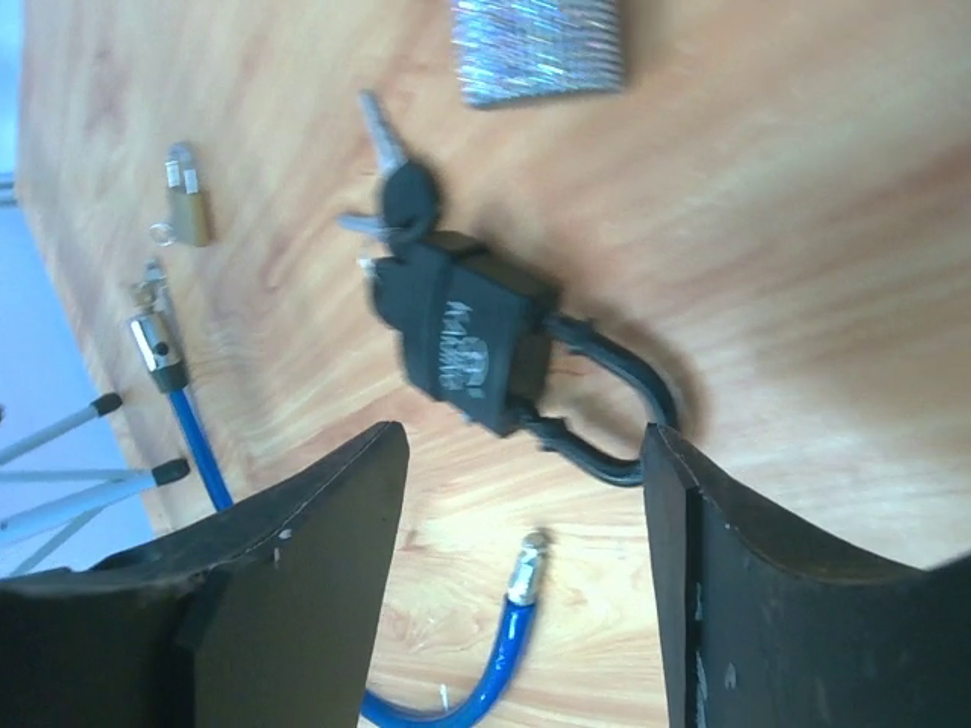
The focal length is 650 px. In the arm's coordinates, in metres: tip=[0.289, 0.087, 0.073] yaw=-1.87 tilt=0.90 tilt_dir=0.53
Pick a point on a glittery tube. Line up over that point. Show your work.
Glittery tube: at (536, 46)
Going straight down, the gripper lands at: (638, 384)
Gap right in the picture ≈ -0.012 m
Gap up in the picture ≈ 0.085 m
Picture right, in the arm's axes = (cos(yaw), sin(yaw)) = (cos(-1.87), sin(-1.87)) = (-0.295, -0.956)
Picture up, in the arm's axes = (-sin(yaw), cos(yaw)) = (0.956, -0.295)
Move = gap right × picture right + gap up × picture up = -0.012 × (-0.295, -0.956) + 0.085 × (0.956, -0.295) = (0.085, -0.014) m
New position = tip + move = (0.289, 0.087) + (0.085, -0.014) = (0.374, 0.073) m
Length of the move = √(0.085² + (-0.014)²) = 0.086 m
Lined up to begin with (within 0.02 m)? 0.086 ≥ 0.02, so no
